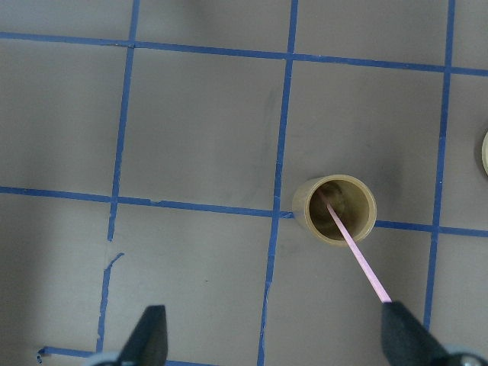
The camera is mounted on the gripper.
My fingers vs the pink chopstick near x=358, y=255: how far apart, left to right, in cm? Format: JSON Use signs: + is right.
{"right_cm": 11}

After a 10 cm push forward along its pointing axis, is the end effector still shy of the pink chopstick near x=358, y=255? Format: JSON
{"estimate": true}

